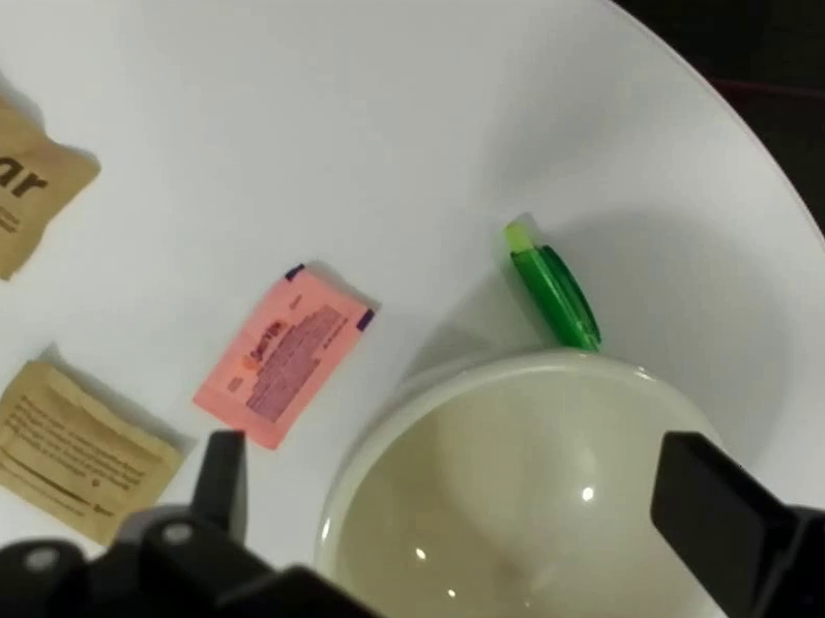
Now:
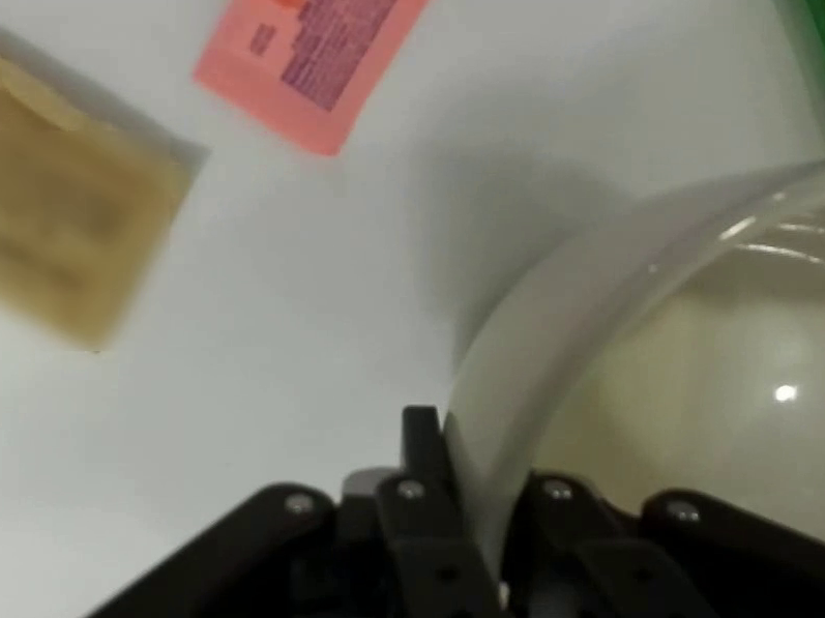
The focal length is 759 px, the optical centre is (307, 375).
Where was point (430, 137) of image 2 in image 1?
[338, 438]
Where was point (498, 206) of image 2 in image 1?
[384, 480]
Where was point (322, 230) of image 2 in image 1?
[267, 488]
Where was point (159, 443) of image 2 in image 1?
hidden
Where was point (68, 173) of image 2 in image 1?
[112, 453]
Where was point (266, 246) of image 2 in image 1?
hidden
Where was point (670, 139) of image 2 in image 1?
[498, 447]
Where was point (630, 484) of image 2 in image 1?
out of view
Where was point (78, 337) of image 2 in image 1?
[106, 544]
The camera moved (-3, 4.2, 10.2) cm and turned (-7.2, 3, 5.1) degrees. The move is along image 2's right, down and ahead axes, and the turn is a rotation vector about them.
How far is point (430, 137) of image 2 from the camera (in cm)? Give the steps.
Same point in image 1: (338, 438)
Lens distortion: small
Corrected for the turn = (338, 438) rotated by (7.2, -3, -5.1) degrees = (299, 341)
Disparity in y = 341 - 137 = 204 px
Pixels from centre = 341 - 375 = -34 px
Depth = (focal length · move down - pixels from centre · move ahead) / disparity = (759 · 4.2 - (-34) · 10.2) / 204 = (3187.8 - (-346.8)) / 204 = 3534.6 / 204 = 17.3 cm
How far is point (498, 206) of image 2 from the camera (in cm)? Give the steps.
Same point in image 1: (384, 480)
Lens distortion: small
Corrected for the turn = (384, 480) rotated by (7.2, -3, -5.1) degrees = (348, 378)
Disparity in y = 378 - 206 = 172 px
Pixels from centre = 378 - 375 = 3 px
Depth = (focal length · move down - pixels from centre · move ahead) / disparity = (759 · 4.2 - 3 · 10.2) / 172 = (3187.8 - 30.6) / 172 = 3157.2 / 172 = 18.4 cm
